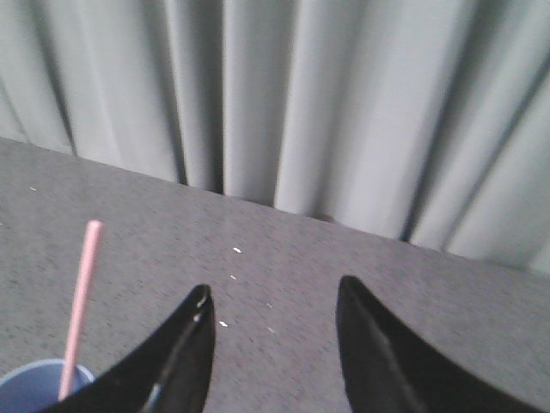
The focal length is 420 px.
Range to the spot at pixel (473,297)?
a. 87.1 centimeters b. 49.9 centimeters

b

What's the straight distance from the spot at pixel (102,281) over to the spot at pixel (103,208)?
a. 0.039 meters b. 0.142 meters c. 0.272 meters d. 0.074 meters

b

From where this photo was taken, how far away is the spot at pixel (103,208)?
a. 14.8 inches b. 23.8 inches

b

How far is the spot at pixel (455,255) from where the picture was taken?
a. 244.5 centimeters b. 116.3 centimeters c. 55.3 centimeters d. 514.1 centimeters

c

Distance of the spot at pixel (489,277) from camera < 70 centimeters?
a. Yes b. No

a

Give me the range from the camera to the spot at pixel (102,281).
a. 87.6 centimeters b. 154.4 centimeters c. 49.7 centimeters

c

